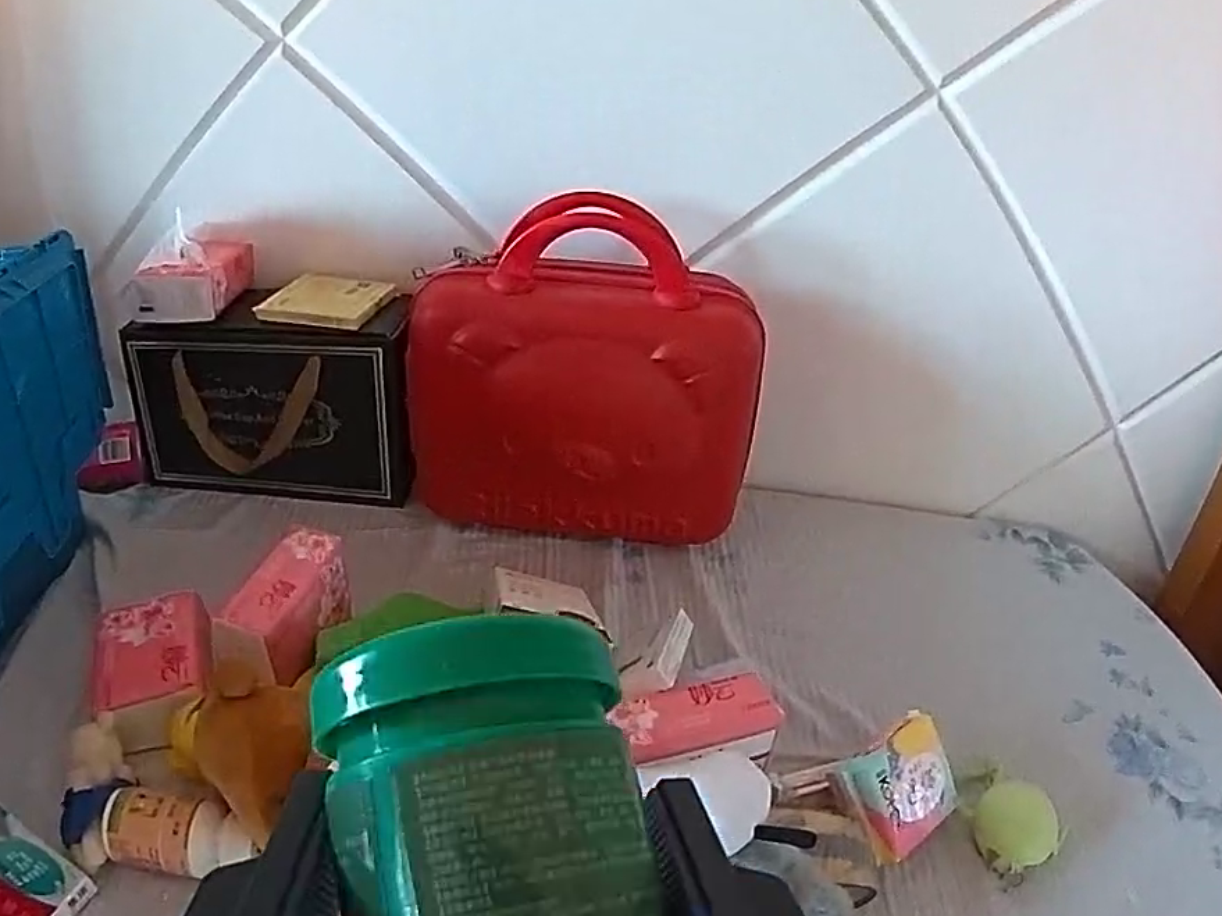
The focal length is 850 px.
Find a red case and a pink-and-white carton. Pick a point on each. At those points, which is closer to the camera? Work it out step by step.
Red case: pixel (577, 399), depth ≈ 67.9 cm
Pink-and-white carton: pixel (269, 624), depth ≈ 57.7 cm
Comparison: 57.7 < 67.9
Closer to the camera: pink-and-white carton
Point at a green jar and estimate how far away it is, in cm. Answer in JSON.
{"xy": [485, 813], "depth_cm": 8.8}
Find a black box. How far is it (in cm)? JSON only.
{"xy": [238, 399], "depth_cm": 77.7}
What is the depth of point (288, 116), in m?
0.72
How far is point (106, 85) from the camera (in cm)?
70.7
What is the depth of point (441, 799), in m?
0.09
